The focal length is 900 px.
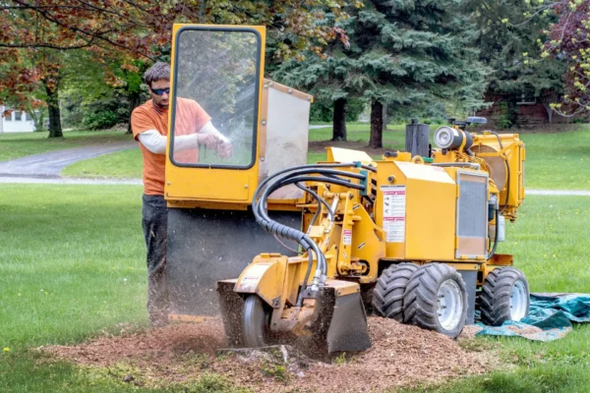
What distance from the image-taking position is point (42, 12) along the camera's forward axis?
1648 cm

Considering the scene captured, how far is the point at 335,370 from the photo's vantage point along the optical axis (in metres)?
5.58

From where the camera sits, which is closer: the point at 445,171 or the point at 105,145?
the point at 445,171

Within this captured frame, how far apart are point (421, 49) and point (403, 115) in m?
2.45

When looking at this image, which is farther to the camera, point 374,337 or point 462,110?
point 462,110

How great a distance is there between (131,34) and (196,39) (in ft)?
34.9

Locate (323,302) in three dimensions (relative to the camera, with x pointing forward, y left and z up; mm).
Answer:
(5766, -179, -674)

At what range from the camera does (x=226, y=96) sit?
691 cm

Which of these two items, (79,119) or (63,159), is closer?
(63,159)

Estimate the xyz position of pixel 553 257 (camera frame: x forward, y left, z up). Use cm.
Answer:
(1280, -366, -87)

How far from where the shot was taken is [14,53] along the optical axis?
682 inches

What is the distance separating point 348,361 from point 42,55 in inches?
590

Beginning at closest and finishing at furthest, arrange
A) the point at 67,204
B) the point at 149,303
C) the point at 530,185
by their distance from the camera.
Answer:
1. the point at 149,303
2. the point at 67,204
3. the point at 530,185

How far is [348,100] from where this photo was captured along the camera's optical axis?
35750mm

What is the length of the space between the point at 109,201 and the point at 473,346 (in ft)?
52.8

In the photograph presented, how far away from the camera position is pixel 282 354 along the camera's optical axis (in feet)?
18.2

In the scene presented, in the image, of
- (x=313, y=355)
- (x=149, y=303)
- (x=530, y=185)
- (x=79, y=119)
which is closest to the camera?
(x=313, y=355)

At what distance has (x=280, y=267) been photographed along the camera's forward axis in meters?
5.90

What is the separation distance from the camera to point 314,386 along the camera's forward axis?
17.3 ft

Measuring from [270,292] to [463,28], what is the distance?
97.4ft

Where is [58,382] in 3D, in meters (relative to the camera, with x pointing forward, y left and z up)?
(5.43, 1.42, -1.12)

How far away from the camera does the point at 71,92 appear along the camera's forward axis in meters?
56.7

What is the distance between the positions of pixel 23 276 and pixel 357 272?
16.9 feet
